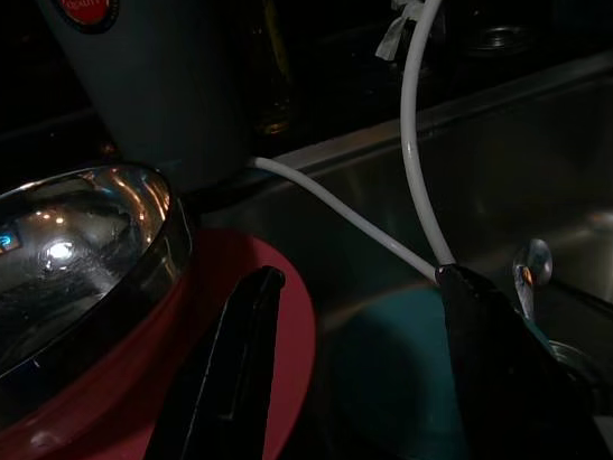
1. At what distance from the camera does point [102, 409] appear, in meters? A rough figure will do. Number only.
0.18
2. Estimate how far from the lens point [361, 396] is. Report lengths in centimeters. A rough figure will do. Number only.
43
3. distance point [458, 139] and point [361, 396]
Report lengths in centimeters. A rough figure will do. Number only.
27
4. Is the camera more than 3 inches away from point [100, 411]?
Yes.
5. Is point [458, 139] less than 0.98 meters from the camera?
Yes.
